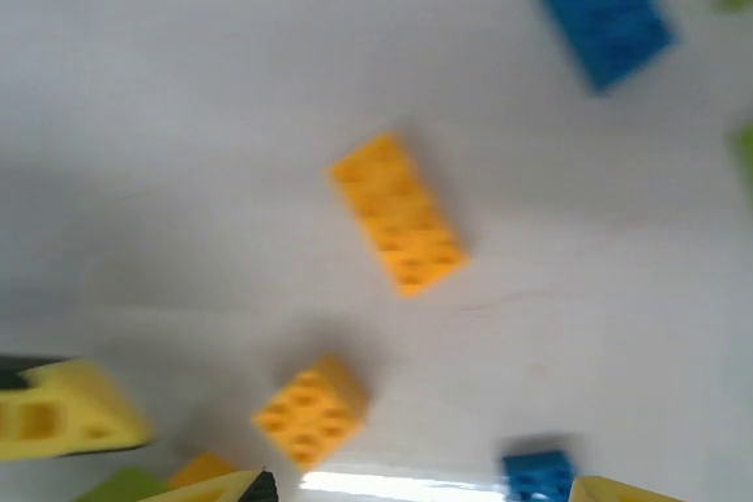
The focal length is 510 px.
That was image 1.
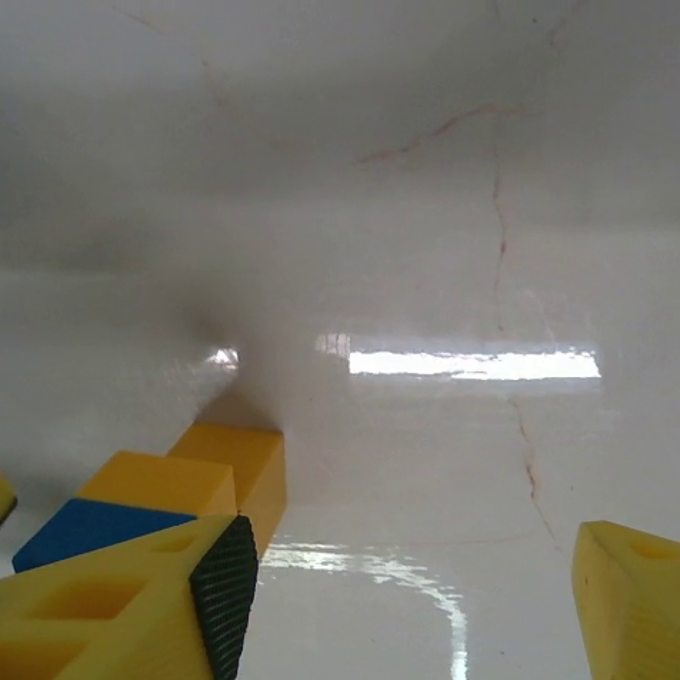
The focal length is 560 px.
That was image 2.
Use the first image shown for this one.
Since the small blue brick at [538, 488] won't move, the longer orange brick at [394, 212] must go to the right in the image to meet it.
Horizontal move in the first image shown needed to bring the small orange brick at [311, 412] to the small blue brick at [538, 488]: right.
